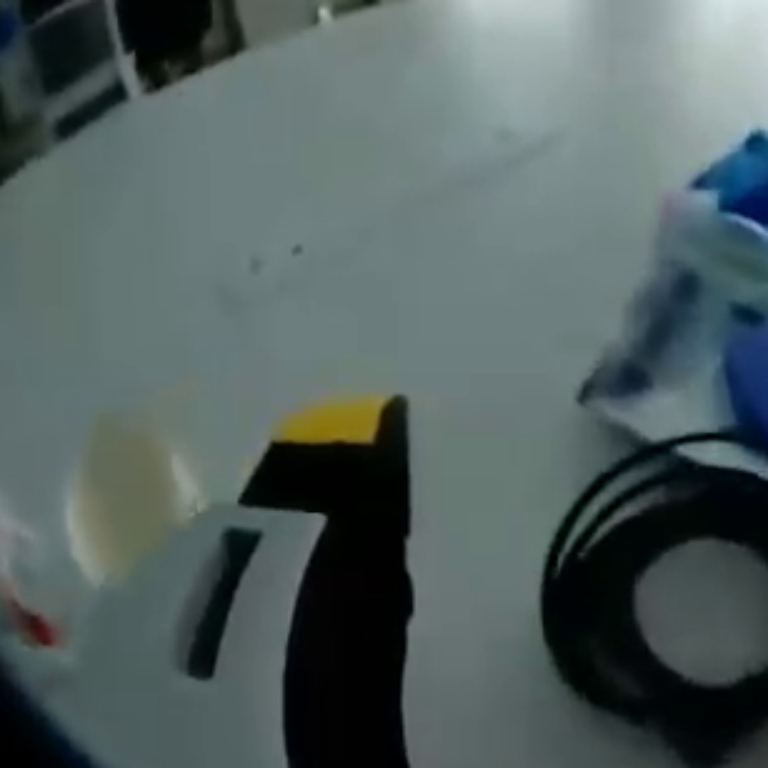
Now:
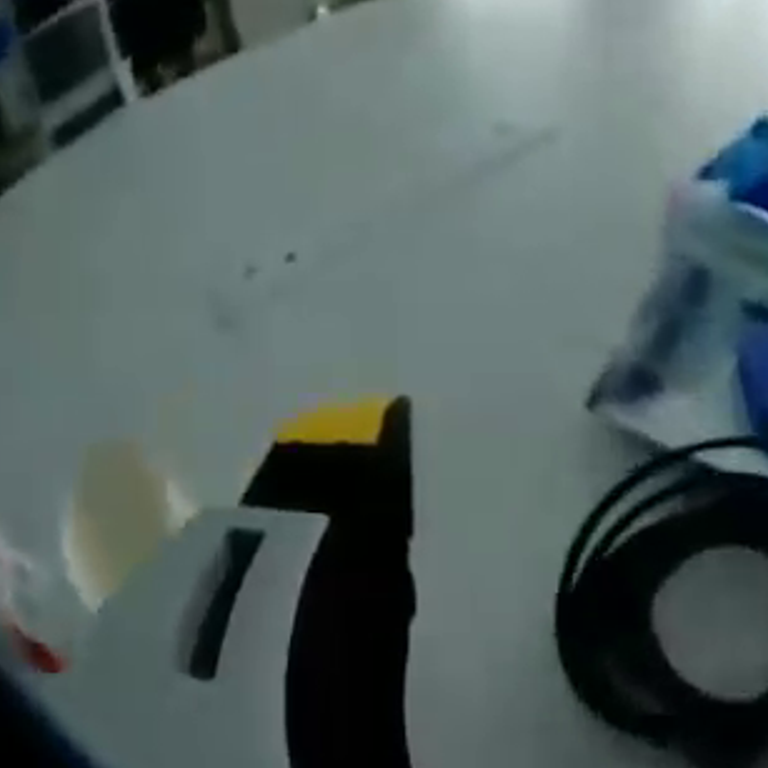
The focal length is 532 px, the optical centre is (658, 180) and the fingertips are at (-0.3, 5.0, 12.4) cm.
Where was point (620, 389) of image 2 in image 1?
[611, 384]
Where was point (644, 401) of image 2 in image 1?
[633, 397]
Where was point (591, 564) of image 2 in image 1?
[574, 552]
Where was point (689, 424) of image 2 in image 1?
[676, 419]
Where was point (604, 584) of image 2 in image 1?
[586, 571]
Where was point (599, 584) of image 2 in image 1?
[581, 571]
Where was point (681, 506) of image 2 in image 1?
[663, 497]
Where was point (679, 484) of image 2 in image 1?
[660, 475]
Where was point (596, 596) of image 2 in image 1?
[579, 583]
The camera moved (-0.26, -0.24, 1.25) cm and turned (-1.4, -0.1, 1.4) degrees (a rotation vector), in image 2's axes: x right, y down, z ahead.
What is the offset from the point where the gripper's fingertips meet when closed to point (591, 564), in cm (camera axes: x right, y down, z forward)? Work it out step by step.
Match in image 1: (574, 552)
Lens distortion: too large to triangulate
Estimated depth ≈ 15.6 cm
Right of the camera ≈ -2.5 cm
Down from the camera ≈ 14.0 cm
Offset = (right, down, depth) − fingertips = (-2.5, 14.0, 15.6) − (-0.3, 5.0, 12.4) = (-2.2, 9.0, 3.2) cm
If I closed now, would that point be between the fingertips? no
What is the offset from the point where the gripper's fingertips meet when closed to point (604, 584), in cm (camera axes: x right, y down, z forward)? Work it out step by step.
Match in image 1: (586, 571)
Lens distortion: too large to triangulate
Estimated depth ≈ 14.9 cm
Right of the camera ≈ -2.0 cm
Down from the camera ≈ 14.5 cm
Offset = (right, down, depth) − fingertips = (-2.0, 14.5, 14.9) − (-0.3, 5.0, 12.4) = (-1.7, 9.5, 2.5) cm
If I closed now, would that point be between the fingertips? no
